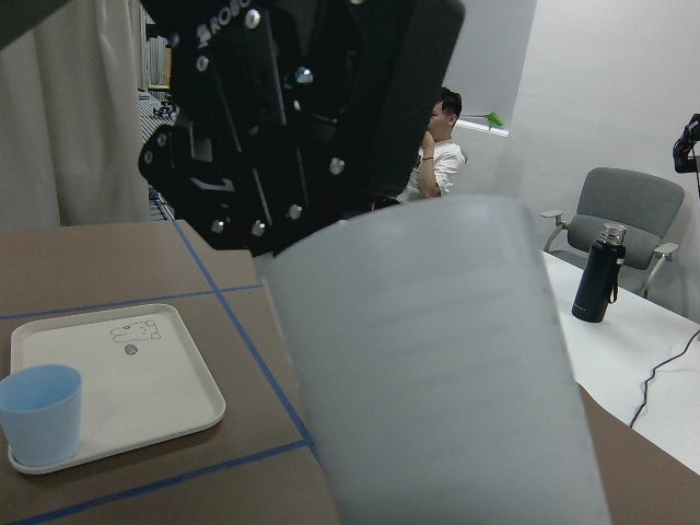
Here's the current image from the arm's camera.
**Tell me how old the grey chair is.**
I can't tell the chair's age from a photo.

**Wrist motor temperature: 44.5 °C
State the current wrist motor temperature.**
44.5 °C

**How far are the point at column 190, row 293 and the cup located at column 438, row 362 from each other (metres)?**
In the real scene, the point at column 190, row 293 and the cup located at column 438, row 362 are separated by 0.810 metres, point to point.

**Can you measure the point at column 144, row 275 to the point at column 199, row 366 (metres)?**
The point at column 144, row 275 and the point at column 199, row 366 sit about 0.326 metres from each other.

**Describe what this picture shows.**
A black robotic gripper holds a whitish translucent cup above a brown table marked with blue lines, with a light blue cup on a white tray to the left and a seated person, a grey chair and a dark bottle in the background.

